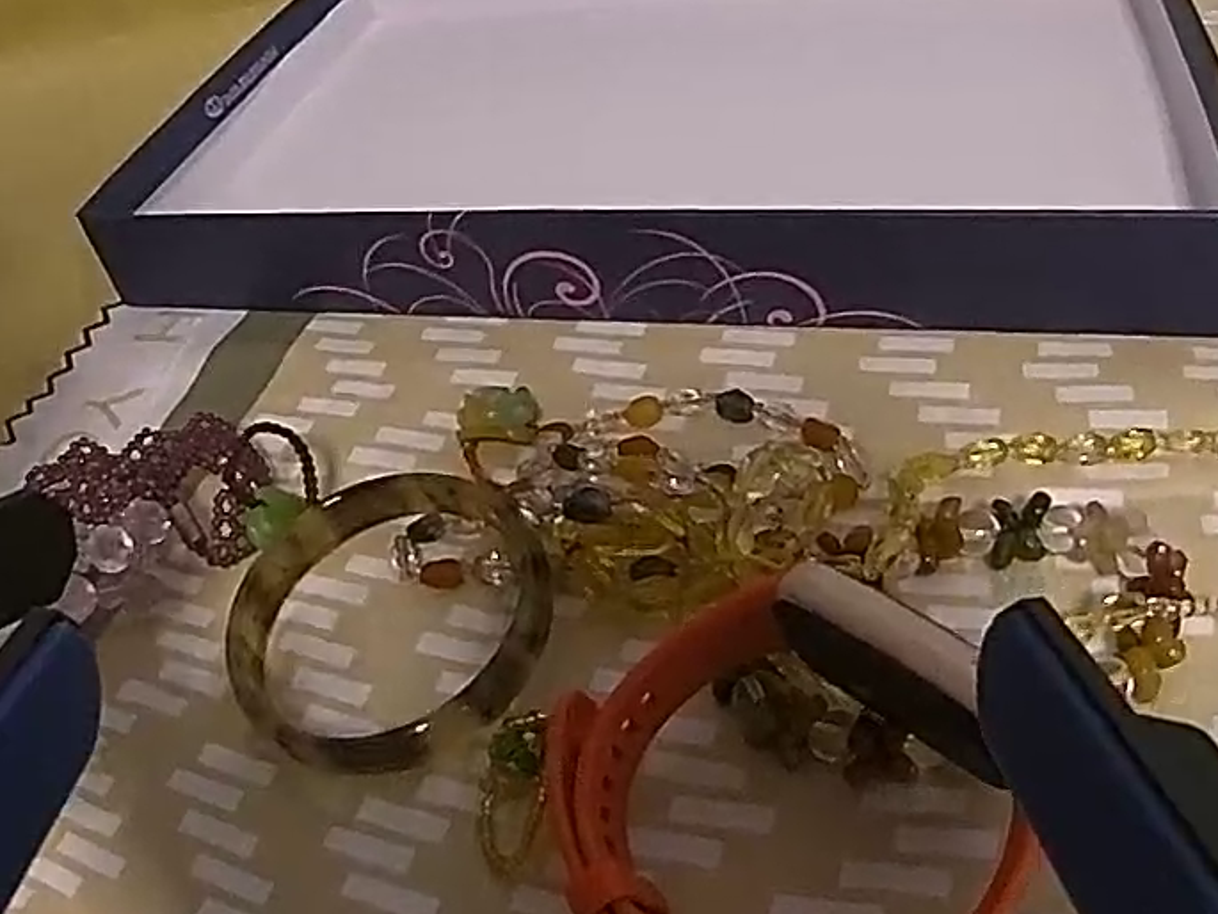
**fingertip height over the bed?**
The tool tip's height over the bed is 50 millimeters.

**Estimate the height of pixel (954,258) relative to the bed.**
Measured up from the bed, pixel (954,258) is at 18 millimeters.

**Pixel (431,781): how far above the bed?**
Measured up from the bed, pixel (431,781) is at 0 millimeters.

